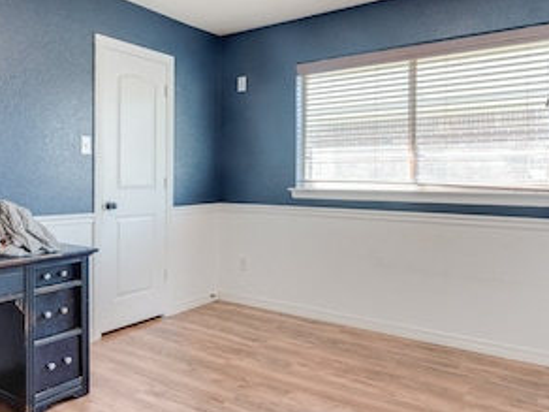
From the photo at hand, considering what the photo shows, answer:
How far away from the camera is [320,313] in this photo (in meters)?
3.95

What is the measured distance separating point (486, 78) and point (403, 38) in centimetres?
64

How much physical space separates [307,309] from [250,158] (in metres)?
1.37

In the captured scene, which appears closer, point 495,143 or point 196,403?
point 196,403

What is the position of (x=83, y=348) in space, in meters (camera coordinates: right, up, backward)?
(-1.00, -0.74, -2.55)

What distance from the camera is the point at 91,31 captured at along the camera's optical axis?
3237 millimetres

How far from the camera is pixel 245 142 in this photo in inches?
171

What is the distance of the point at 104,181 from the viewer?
11.2 feet

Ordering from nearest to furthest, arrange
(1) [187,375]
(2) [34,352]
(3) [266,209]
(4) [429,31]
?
(2) [34,352] < (1) [187,375] < (4) [429,31] < (3) [266,209]

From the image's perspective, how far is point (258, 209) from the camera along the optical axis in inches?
168

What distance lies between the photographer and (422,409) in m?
2.52

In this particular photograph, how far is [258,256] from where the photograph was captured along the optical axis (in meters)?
4.28

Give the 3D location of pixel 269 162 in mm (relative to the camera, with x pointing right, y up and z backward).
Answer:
(-53, 385, -4197)

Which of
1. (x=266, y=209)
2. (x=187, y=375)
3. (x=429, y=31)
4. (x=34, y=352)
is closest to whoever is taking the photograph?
(x=34, y=352)

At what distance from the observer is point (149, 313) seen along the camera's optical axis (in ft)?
12.7

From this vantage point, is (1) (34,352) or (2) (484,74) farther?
(2) (484,74)

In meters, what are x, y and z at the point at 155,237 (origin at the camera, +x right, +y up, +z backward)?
(-0.96, -0.24, -3.86)

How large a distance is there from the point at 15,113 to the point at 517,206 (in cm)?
313

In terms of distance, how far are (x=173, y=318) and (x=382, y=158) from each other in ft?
6.75

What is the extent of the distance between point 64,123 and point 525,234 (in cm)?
301

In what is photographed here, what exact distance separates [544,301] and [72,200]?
305 centimetres

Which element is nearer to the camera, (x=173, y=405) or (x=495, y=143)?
(x=173, y=405)

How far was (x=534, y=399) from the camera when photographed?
2.65 m
